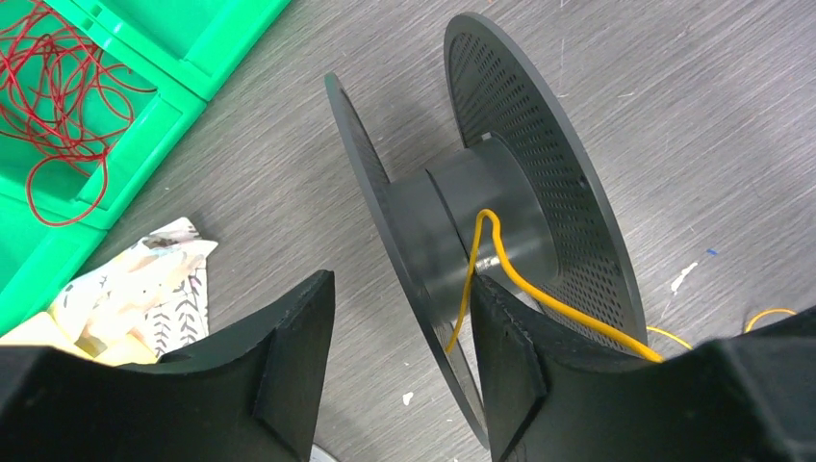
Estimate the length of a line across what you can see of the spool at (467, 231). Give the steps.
Real span ≈ 6.6 cm
Opposite edges: (393, 266), (595, 173)
Apparent span = sqrt((595 - 393)^2 + (266 - 173)^2) = 222 px
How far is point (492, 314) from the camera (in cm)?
11.0
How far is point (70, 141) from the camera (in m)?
0.320
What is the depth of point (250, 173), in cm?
32.7
